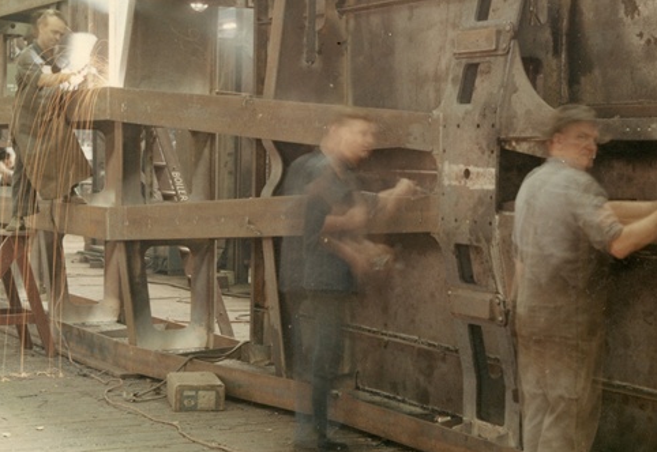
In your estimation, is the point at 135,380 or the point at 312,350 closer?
the point at 312,350

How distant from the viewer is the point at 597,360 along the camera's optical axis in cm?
469

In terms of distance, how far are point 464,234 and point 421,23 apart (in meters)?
1.46

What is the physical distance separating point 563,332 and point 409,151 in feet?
6.68

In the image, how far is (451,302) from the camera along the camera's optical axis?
18.2 ft

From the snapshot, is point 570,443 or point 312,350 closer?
point 570,443

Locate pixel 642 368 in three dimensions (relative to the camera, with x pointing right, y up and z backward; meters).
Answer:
(1.40, -0.64, -5.20)

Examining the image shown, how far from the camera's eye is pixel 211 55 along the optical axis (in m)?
8.23

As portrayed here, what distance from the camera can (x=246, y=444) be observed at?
6263mm

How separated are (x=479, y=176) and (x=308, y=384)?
4.86 feet

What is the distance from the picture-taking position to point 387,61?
6607mm

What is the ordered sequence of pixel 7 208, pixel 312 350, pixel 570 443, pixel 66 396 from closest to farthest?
pixel 570 443 < pixel 312 350 < pixel 66 396 < pixel 7 208

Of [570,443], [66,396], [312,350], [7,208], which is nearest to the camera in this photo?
[570,443]

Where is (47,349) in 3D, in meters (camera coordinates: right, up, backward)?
(-2.04, -0.89, -8.65)

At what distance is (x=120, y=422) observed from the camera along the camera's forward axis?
265 inches

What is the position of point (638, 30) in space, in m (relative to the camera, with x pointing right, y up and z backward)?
(1.36, 0.86, -5.04)

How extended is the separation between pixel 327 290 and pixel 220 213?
146 cm

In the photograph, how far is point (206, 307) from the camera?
822 centimetres

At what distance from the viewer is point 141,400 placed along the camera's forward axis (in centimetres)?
730

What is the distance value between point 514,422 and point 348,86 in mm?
2444

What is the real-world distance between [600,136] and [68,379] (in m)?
4.48

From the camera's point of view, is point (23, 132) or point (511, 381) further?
point (23, 132)

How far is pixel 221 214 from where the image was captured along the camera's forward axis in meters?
7.15
